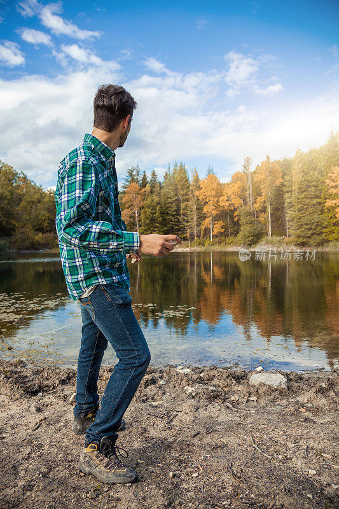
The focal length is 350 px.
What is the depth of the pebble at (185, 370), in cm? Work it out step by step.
Opposite edges: (176, 369), (194, 372)
True size ≈ 19.3 cm
Apparent size = sqrt((194 - 176)^2 + (372 - 369)^2) = 18 px
Distance from the camera = focal length * true size / apparent size = 350 * 19.3 / 18 = 375.3 cm
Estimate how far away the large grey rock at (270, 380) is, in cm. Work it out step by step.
Opposite edges: (249, 379), (286, 381)
True size ≈ 35.8 cm
Apparent size = sqrt((286 - 249)^2 + (381 - 379)^2) = 37 px
Distance from the camera = focal length * true size / apparent size = 350 * 35.8 / 37 = 338.6 cm
